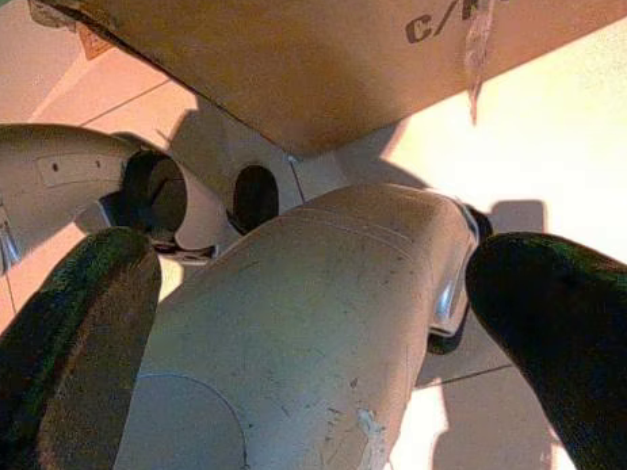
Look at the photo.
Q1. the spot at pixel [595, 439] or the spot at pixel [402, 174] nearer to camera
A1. The spot at pixel [595, 439].

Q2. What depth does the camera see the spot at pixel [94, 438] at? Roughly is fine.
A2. 72 mm.

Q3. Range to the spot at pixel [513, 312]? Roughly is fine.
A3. 96 mm.

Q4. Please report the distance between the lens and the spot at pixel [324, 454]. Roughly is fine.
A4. 126 mm.

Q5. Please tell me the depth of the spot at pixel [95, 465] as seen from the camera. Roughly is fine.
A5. 74 mm.

